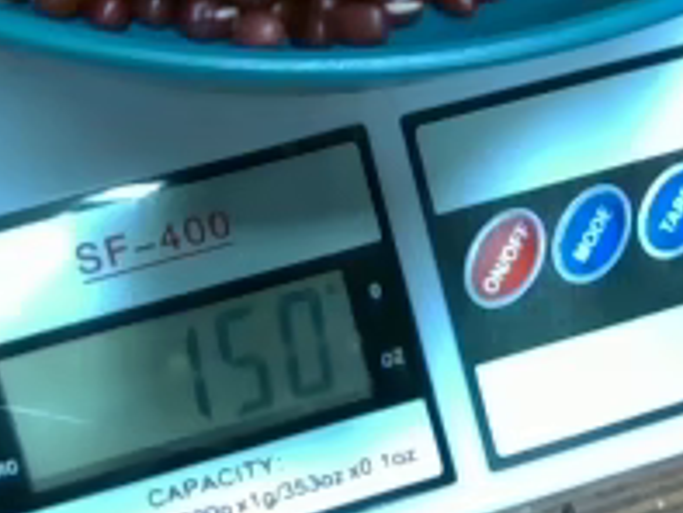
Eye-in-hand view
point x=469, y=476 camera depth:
17.1 centimeters
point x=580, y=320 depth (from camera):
17.3 centimeters
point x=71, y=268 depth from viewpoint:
16.4 centimeters
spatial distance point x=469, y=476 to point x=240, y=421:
3.6 centimeters
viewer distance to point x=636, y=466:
18.8 centimeters
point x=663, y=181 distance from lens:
17.4 centimeters
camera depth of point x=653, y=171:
17.3 centimeters
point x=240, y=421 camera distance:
16.7 centimeters
